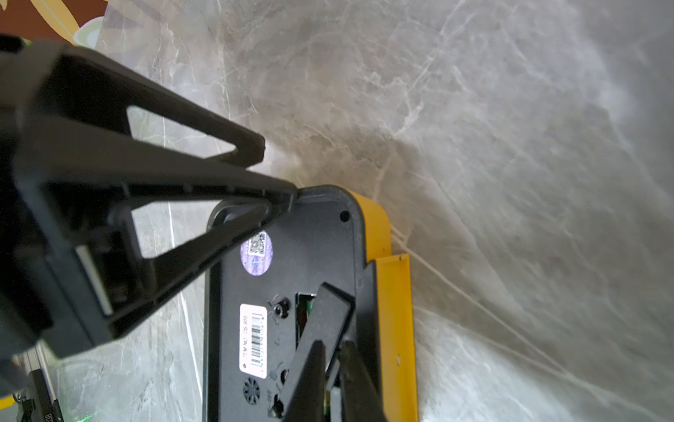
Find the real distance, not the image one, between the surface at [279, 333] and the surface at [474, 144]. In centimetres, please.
About 12.6 centimeters.
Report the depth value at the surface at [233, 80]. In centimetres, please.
About 20.8 centimeters.
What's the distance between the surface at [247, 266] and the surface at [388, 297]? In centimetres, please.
About 7.6 centimeters.
